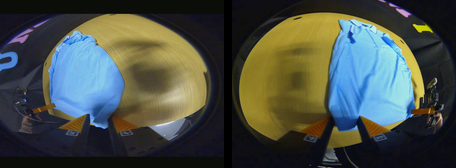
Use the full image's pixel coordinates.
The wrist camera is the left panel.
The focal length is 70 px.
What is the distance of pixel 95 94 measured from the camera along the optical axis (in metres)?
0.162

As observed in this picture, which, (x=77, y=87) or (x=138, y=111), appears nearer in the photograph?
(x=138, y=111)

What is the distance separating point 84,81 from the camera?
0.179m

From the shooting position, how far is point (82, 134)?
0.188ft

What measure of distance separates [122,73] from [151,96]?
0.264 feet

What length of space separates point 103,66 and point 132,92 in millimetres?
90

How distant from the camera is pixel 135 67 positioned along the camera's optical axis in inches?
5.39

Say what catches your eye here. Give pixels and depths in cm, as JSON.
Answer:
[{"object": "shirt", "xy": [84, 79], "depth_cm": 18.1}]

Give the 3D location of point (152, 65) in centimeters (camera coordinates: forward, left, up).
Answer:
(12.1, -8.7, 4.5)

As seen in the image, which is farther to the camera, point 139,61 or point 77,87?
point 77,87

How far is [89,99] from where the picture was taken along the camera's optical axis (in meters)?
0.167

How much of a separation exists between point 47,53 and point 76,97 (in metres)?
0.688

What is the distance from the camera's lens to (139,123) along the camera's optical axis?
0.124 m

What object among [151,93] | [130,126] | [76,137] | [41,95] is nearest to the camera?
[76,137]

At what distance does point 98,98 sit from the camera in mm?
158

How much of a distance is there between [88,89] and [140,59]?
0.147m

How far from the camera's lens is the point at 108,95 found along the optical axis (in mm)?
149

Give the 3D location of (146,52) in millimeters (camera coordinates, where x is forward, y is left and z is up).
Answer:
(125, -82, 80)
